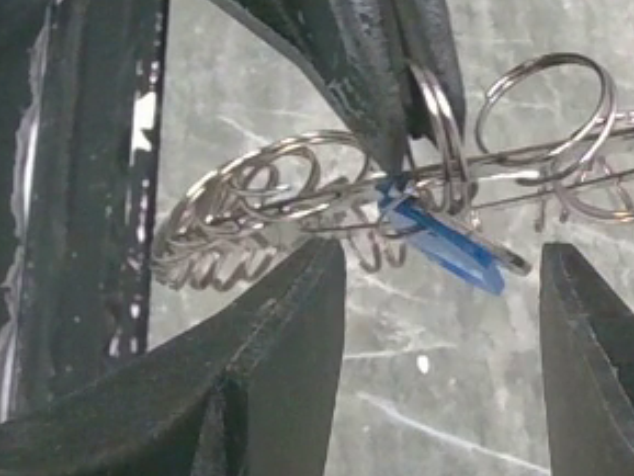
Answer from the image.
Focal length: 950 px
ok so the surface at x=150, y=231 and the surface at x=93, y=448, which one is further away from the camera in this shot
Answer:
the surface at x=150, y=231
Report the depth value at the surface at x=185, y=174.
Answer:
about 48.8 centimeters
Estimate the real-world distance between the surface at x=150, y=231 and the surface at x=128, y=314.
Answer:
about 4.1 centimeters
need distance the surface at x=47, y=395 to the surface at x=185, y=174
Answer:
about 12.2 centimeters
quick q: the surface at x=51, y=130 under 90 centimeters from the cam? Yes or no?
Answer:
yes
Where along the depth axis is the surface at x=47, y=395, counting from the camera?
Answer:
about 48.7 centimeters
